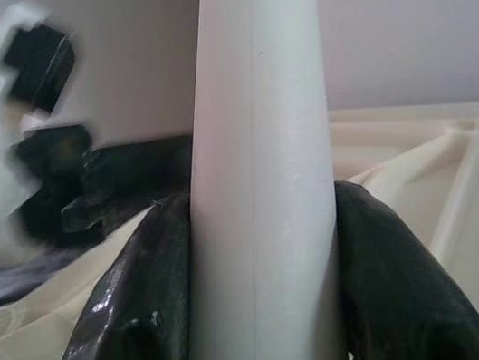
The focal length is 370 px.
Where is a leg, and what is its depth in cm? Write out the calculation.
Pixel: (259, 138)
Edges: (192, 175), (331, 175)
Apparent size = 331 - 192 = 139 px
Actual size ≈ 3.0 cm
Distance from the camera = focal length * actual size / apparent size = 370 * 3.0 / 139 = 8.0 cm
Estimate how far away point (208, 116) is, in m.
0.081
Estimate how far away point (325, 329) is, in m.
0.068
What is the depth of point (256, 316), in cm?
6.6
